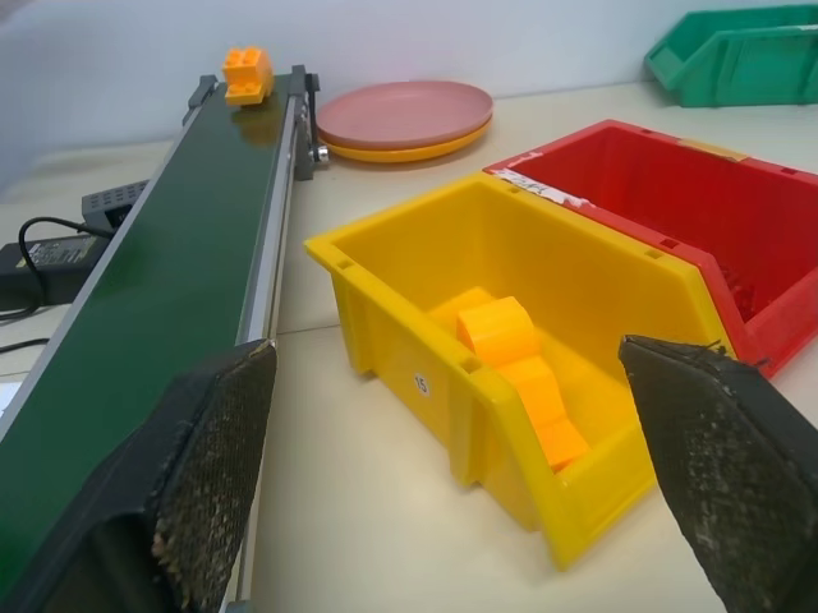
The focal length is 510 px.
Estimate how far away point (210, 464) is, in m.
0.068
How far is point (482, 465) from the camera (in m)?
0.212
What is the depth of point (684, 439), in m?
0.079
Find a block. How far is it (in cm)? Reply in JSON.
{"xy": [499, 331], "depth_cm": 24.0}
